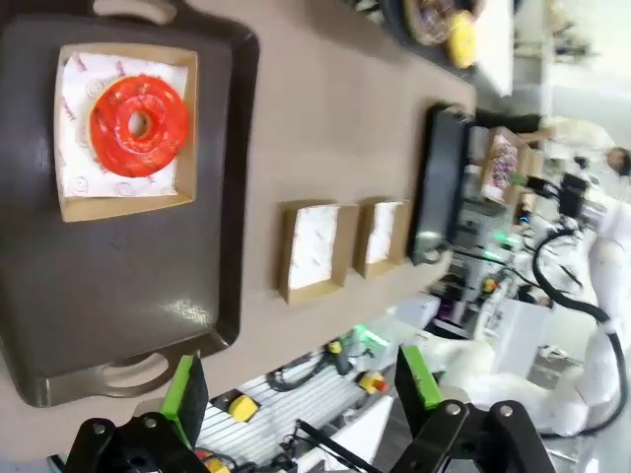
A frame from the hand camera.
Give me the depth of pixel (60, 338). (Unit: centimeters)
Roughly 28.6 cm.
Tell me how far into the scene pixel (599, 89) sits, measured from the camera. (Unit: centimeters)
About 261.5 cm from the camera.
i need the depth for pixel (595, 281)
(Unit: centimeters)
Roughly 56.1 cm from the viewpoint.
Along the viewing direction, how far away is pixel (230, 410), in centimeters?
I'd estimate 69.3 cm.
